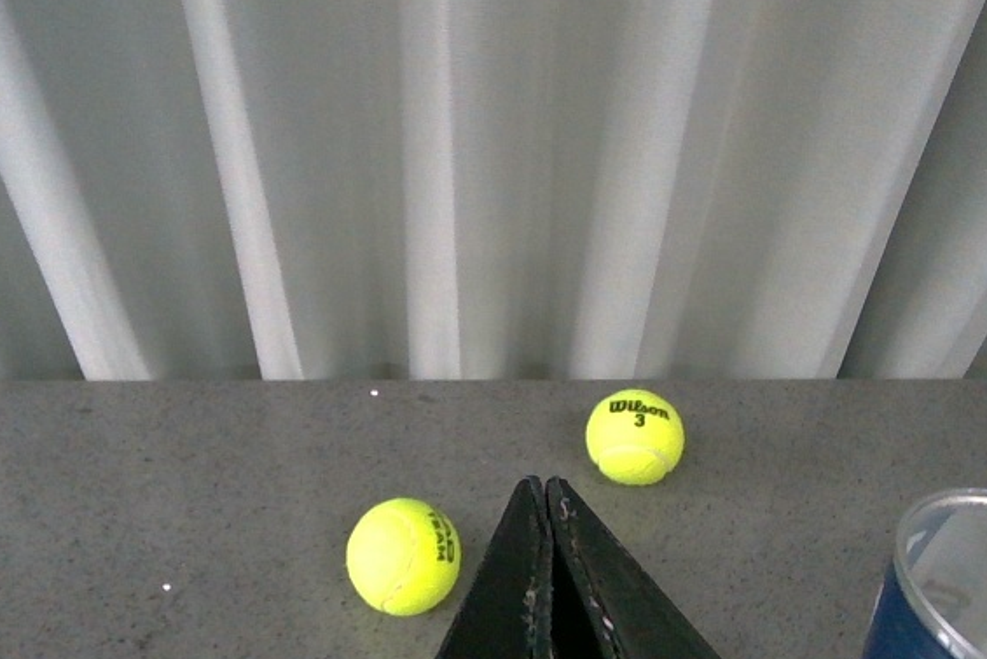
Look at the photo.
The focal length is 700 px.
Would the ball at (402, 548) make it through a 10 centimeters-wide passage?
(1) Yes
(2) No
1
